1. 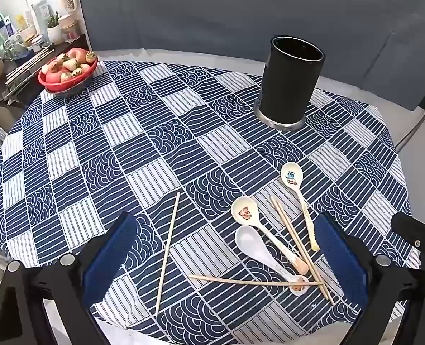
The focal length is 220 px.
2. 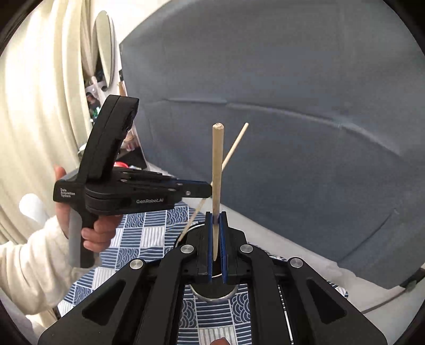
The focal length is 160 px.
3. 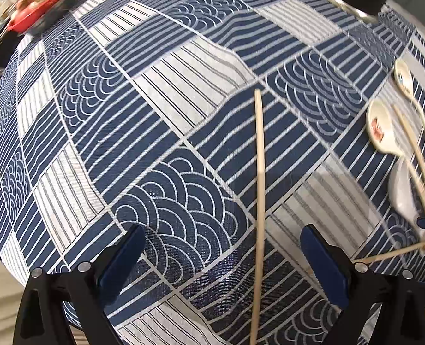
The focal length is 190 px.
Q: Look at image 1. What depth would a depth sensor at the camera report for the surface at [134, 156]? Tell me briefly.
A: About 39.2cm.
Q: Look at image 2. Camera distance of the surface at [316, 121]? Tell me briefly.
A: Approximately 20.0cm.
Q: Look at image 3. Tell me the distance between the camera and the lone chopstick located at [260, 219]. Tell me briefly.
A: I'd estimate 11.7cm.
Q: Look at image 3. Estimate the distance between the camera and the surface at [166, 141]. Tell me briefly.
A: I'd say 13.0cm.
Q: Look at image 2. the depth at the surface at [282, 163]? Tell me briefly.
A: The camera is 28.4cm from the surface at [282, 163].
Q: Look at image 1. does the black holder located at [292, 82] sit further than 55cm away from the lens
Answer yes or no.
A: No
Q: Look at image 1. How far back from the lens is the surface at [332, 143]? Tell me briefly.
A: Maybe 42.0cm.
